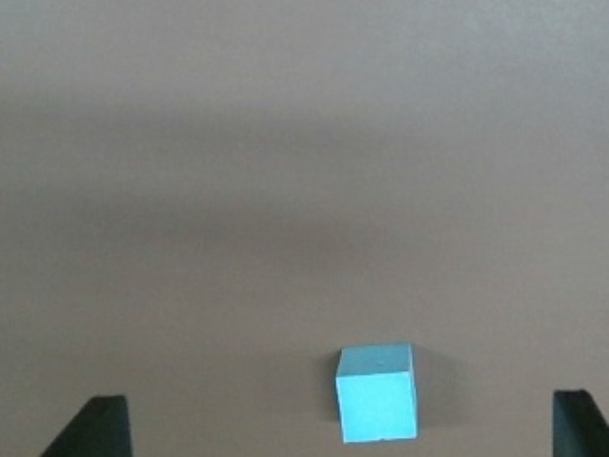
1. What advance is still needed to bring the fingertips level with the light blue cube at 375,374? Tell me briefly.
Roughly 401 millimetres ahead of the tips.
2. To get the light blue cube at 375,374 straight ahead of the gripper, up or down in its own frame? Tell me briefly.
Go down.
